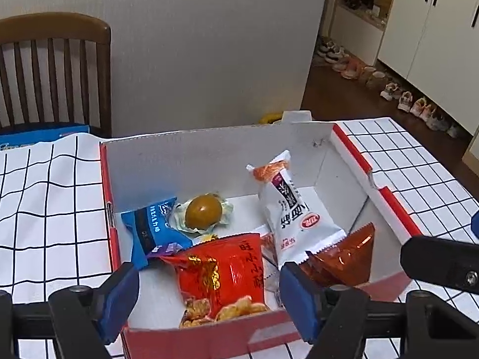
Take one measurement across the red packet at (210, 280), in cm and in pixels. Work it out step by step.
Actual size ≈ 7.8 cm
Edge pixels: (179, 287), (263, 270)
Size in the image = sqrt((263 - 179)^2 + (287 - 270)^2) = 86 px
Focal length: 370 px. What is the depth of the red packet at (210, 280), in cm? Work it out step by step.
Depth = focal length * actual size / size in the image = 370 * 7.8 / 86 = 33.6 cm
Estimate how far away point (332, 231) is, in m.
0.347
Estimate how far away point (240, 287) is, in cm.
31.2
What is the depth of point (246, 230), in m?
0.432
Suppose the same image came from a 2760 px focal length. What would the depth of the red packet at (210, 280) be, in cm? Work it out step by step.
Depth = focal length * actual size / size in the image = 2760 * 7.8 / 86 = 250.3 cm
